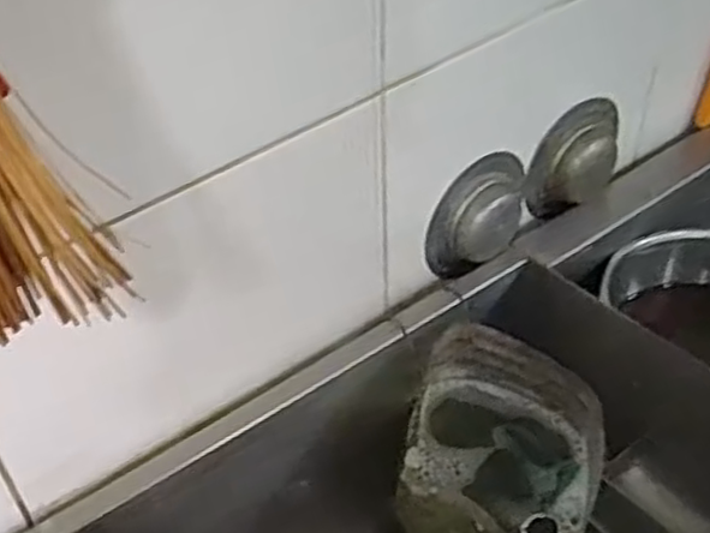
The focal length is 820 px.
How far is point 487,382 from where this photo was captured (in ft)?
2.198

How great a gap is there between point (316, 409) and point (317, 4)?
11.90 inches

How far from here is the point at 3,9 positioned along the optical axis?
0.332 m

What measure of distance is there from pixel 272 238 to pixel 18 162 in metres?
0.286

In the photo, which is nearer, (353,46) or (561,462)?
(353,46)

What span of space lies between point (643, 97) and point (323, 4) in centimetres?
37.7

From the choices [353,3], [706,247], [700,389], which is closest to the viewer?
[353,3]

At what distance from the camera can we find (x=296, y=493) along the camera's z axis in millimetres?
650

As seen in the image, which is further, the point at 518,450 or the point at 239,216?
the point at 518,450

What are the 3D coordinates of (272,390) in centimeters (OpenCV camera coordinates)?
(-5.9, 8.9, 58.3)

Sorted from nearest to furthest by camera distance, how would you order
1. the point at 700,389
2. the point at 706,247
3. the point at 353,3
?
1. the point at 353,3
2. the point at 700,389
3. the point at 706,247

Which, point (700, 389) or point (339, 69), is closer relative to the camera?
point (339, 69)

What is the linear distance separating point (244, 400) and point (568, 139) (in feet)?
1.114

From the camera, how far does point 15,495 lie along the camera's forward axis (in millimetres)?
487

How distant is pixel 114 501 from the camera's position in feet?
1.775

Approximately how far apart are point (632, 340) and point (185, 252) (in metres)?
0.343

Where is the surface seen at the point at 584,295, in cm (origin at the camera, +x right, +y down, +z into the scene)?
(17.2, 2.2, 64.7)

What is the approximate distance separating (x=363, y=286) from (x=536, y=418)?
0.587ft

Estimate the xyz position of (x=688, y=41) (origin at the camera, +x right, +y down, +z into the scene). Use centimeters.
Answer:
(28.1, -19.1, 73.5)

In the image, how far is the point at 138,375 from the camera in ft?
1.684

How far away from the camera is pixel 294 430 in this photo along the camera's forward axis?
2.090 feet

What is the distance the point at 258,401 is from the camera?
0.580 m

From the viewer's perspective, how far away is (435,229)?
0.642m
